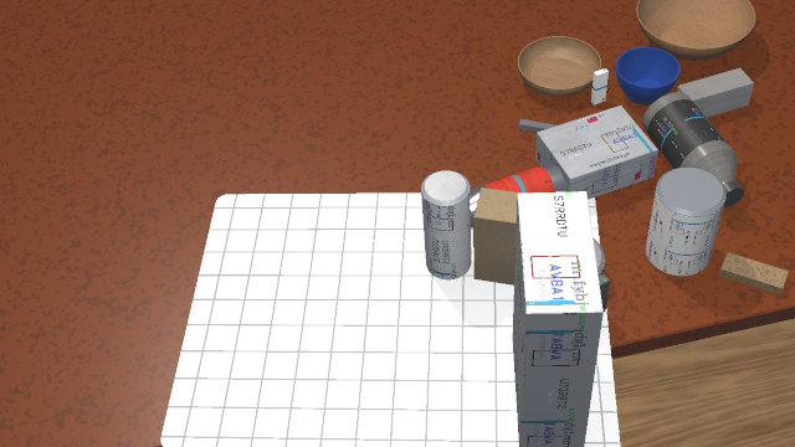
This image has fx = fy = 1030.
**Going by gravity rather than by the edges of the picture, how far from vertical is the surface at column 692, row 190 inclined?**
around 90 deg

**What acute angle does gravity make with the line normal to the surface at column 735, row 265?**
around 1 deg

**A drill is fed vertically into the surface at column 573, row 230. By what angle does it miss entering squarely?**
around 0 deg

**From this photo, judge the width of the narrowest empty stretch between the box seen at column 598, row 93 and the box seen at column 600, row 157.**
around 0.06 m

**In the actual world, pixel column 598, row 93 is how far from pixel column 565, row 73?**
around 0.07 m

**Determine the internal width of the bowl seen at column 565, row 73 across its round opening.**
around 0.11 m

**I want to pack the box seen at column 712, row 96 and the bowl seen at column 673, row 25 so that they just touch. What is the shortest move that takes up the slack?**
around 0.03 m

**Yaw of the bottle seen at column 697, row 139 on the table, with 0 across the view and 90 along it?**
around 71 deg

